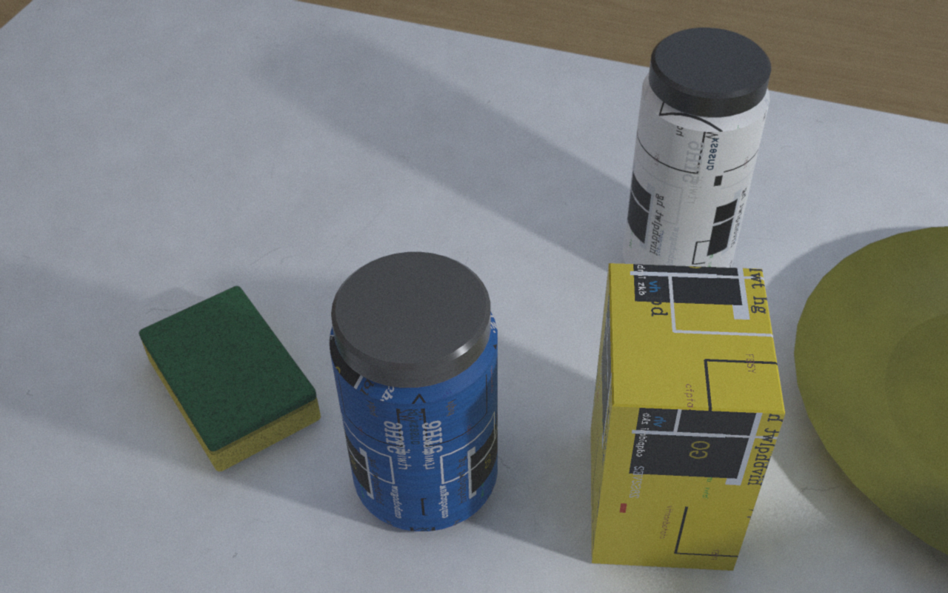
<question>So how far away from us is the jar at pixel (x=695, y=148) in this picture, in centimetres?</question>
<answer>Approximately 52.9 centimetres.</answer>
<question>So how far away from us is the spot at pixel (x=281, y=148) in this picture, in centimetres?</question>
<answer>Approximately 70.8 centimetres.</answer>
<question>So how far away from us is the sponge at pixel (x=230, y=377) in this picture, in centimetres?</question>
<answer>Approximately 54.7 centimetres.</answer>
